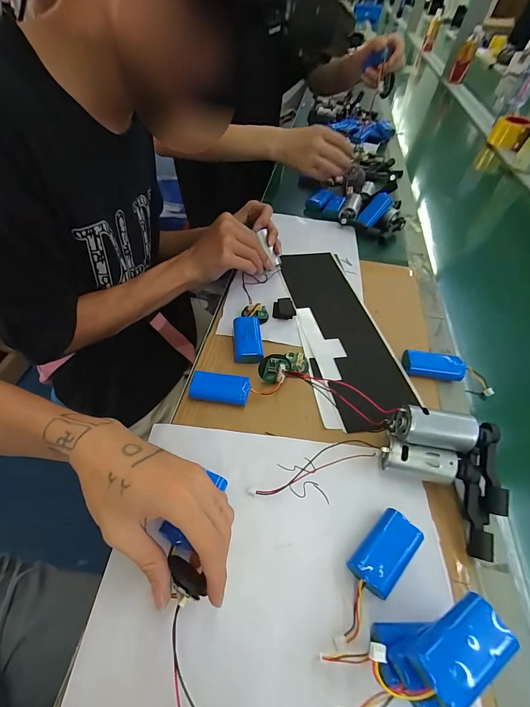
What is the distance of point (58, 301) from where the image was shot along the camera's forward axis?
0.39 m

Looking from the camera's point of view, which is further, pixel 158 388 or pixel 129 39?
pixel 158 388

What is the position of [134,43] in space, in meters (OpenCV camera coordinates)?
(-0.144, -0.321, 0.361)

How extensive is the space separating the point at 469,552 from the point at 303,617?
0.16 meters

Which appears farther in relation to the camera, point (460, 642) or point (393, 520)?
point (393, 520)

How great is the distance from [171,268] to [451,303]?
55.89 inches

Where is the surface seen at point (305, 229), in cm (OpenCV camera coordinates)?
(7.5, -24.4, 68.9)

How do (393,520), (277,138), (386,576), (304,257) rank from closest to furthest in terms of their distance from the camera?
(386,576) < (393,520) < (304,257) < (277,138)

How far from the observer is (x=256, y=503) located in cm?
28.1

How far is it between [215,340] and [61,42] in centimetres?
36.7

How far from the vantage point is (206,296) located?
3.653ft

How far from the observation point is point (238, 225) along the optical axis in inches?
17.66

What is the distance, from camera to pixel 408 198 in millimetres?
944

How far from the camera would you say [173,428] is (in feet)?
1.07

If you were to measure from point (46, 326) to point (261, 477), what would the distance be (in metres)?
0.35

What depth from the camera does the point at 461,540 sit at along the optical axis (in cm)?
28.6

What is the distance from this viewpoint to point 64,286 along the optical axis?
392mm

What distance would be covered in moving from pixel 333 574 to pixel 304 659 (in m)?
0.06

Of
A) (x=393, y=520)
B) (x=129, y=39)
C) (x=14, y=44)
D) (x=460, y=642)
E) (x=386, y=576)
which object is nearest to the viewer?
(x=460, y=642)

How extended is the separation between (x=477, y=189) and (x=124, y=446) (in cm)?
150.5

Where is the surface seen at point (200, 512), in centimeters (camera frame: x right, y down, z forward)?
(-4.7, 11.3, 20.1)

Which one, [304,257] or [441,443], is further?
[304,257]

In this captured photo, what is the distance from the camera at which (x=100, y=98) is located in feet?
1.36
